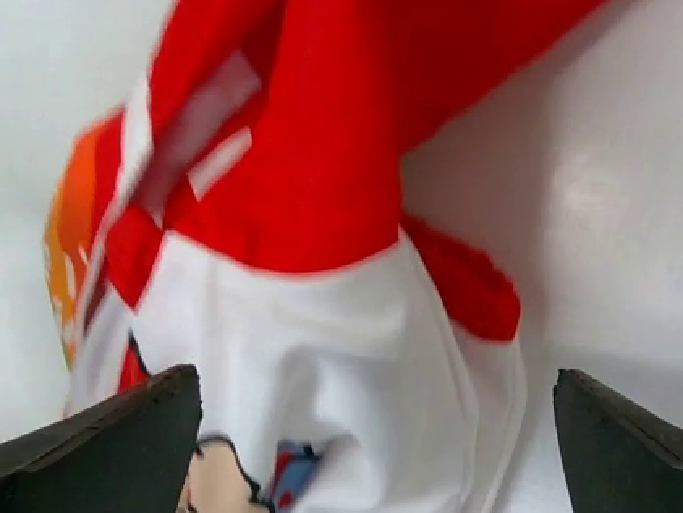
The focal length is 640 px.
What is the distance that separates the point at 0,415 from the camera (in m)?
0.427

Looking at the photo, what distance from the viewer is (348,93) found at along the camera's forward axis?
17.5 cm

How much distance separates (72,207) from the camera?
0.299 m

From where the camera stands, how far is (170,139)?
0.805ft

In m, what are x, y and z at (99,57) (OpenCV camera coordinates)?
(-0.129, -0.106, 0.360)

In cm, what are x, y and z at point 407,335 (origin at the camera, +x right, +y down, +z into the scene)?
(2.0, 2.4, 18.9)

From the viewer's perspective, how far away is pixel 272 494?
0.228 meters

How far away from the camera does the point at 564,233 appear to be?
23.0cm

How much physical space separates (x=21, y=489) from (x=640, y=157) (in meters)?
0.207

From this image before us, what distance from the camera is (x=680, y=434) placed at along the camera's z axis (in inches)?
3.74

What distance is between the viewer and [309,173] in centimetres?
18.0

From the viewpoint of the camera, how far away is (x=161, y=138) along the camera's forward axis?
24.3cm

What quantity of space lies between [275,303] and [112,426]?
0.087m

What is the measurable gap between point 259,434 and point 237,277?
0.052 m

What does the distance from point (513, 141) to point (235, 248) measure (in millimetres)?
113

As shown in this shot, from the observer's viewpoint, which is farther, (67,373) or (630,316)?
(67,373)

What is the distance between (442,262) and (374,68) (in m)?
0.083

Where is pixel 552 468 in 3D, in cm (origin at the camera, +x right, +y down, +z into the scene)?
(8.2, 8.2, 23.5)

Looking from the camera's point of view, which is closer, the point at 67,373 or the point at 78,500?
the point at 78,500

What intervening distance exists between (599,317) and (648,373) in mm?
26

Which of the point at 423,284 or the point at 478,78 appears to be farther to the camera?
the point at 478,78

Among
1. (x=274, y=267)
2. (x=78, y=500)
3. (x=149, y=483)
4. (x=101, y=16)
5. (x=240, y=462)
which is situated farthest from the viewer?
(x=101, y=16)

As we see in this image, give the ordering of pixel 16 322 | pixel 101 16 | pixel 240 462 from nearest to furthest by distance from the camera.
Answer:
pixel 240 462 < pixel 101 16 < pixel 16 322
